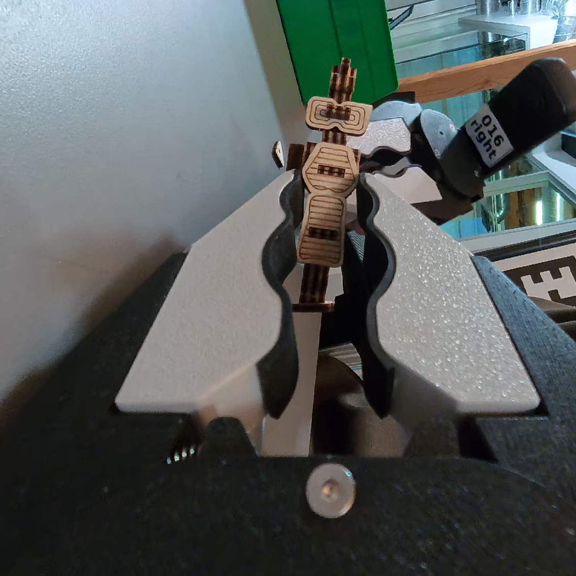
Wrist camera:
What's the depth to the spot at (240, 142)?
About 211 mm from the camera.
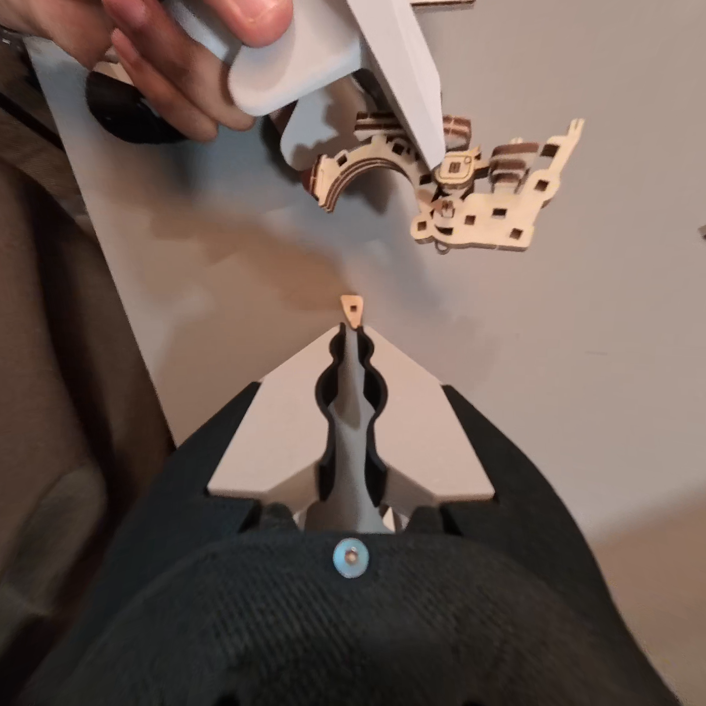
What's the depth to the spot at (3, 310)?
About 136 mm from the camera.
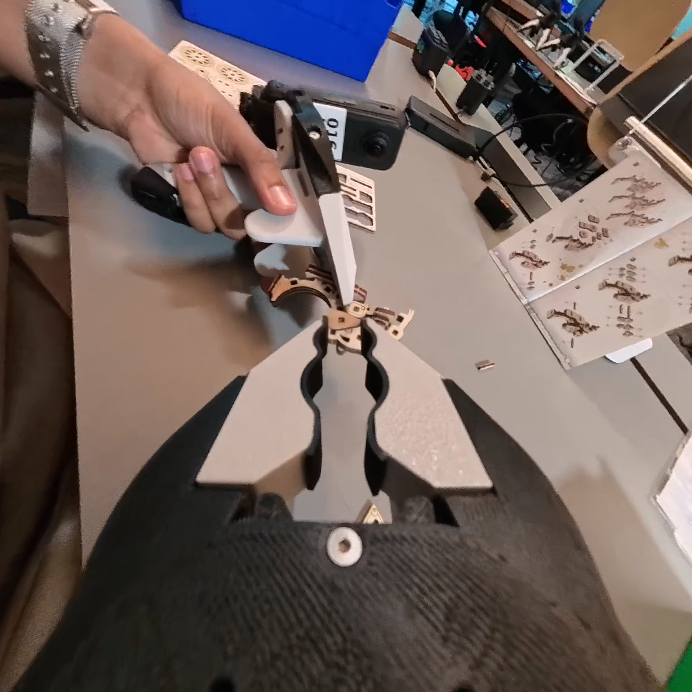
What's the depth to the spot at (648, 296)?
About 291 mm from the camera.
